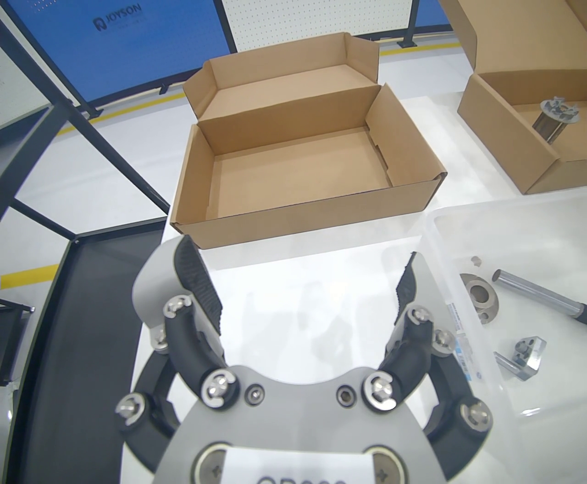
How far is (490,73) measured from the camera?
323 millimetres

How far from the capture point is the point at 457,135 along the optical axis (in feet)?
1.17

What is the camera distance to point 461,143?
34.7cm

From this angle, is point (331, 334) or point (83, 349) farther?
point (83, 349)

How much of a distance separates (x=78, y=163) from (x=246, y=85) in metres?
1.33

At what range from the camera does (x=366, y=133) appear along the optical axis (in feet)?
1.28

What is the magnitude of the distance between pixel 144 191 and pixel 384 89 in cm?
49.0

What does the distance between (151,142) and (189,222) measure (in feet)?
4.10

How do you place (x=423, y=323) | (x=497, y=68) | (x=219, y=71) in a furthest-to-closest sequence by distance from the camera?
(x=219, y=71)
(x=497, y=68)
(x=423, y=323)

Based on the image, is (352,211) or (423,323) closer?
(423,323)

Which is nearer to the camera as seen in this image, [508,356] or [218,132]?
[508,356]

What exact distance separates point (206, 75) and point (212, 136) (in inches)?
6.59

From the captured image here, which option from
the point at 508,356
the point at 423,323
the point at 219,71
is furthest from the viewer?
the point at 219,71

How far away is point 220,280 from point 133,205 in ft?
2.84

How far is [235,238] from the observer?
0.980 feet

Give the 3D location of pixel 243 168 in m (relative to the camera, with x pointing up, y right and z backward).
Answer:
(0.132, -0.069, -0.386)

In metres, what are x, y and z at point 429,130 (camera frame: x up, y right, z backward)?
(0.199, 0.259, -0.374)

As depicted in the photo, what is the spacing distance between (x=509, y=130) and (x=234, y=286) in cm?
43.7

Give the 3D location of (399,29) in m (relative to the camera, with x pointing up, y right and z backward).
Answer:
(1.630, 0.889, -1.538)

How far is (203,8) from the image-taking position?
4.823 ft

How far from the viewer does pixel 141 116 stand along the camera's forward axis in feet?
4.79

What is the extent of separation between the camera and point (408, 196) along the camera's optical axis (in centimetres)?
26.3

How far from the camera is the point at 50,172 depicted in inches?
47.97
